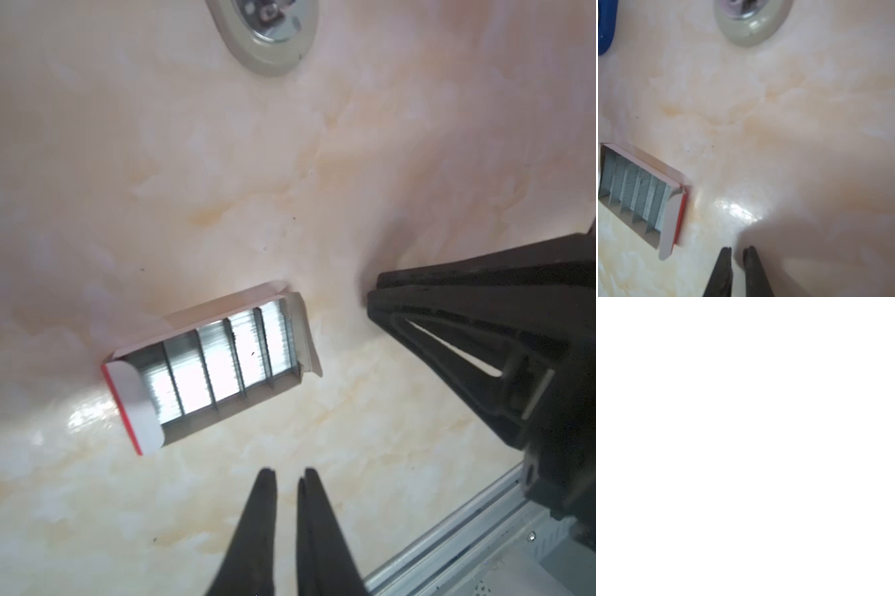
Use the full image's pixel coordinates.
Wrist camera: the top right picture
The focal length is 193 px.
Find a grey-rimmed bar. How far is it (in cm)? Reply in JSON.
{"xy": [750, 14], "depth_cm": 8.3}
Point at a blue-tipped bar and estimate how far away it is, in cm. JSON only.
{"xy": [598, 20], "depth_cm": 13.1}
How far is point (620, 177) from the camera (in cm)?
13.3
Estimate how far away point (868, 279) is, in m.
0.076
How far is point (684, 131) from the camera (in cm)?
11.3
